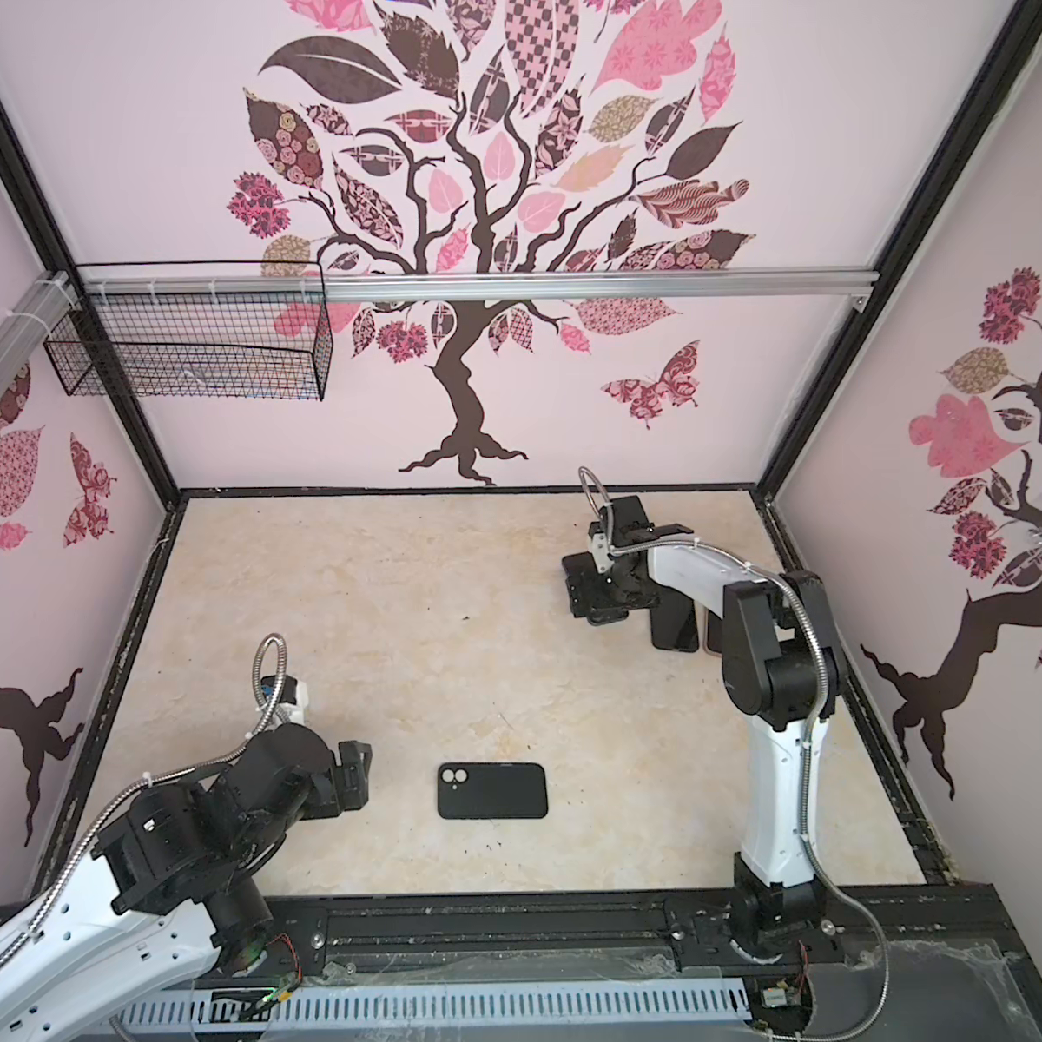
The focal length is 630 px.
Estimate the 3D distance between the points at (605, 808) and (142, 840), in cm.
60.1
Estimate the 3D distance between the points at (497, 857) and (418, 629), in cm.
36.5
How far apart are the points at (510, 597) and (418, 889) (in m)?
0.471
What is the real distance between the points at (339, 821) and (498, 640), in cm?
36.3
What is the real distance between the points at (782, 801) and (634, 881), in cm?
26.8
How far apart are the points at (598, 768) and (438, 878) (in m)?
0.267
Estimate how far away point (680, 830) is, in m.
0.840
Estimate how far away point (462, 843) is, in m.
0.827
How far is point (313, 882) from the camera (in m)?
0.798
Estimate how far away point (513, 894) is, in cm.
79.7
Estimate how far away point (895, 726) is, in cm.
95.9
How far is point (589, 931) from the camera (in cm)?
76.9
